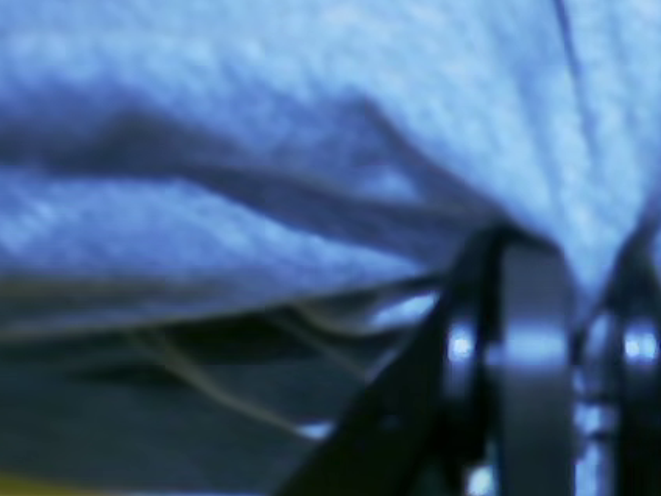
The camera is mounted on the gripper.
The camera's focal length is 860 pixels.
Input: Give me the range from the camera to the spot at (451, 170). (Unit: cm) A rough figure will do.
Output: 11 centimeters
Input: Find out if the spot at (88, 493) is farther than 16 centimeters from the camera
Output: yep
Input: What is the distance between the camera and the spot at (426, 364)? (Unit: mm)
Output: 93 millimeters
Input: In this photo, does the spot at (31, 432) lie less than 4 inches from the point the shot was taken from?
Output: nope
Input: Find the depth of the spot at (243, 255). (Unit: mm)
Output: 131 millimeters
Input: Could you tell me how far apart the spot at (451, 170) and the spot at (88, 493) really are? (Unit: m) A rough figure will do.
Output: 0.16 meters
